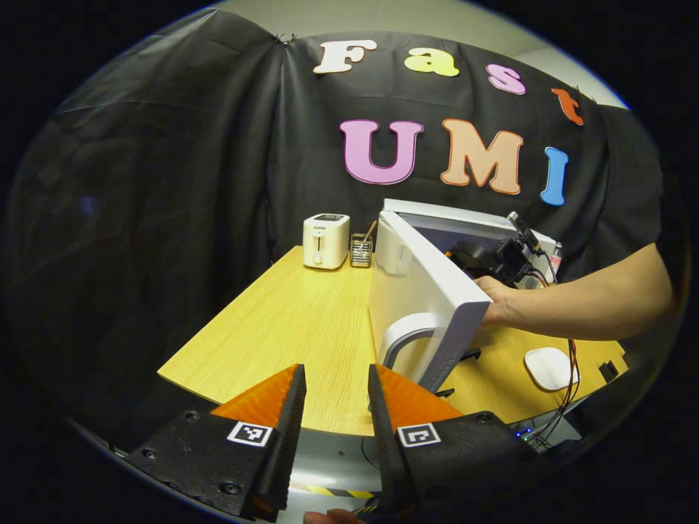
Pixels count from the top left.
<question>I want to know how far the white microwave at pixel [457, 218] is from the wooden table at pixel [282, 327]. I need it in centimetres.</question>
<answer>44.4</answer>
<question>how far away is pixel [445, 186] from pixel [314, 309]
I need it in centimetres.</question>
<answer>69.9</answer>
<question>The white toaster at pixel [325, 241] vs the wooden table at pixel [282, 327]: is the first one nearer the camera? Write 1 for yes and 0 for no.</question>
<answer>0</answer>
